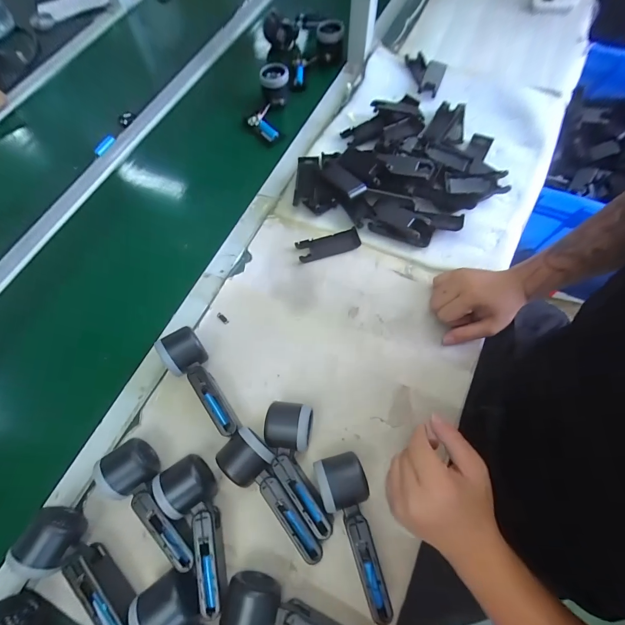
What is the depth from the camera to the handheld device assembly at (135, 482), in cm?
36.3
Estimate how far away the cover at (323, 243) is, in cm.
50.3
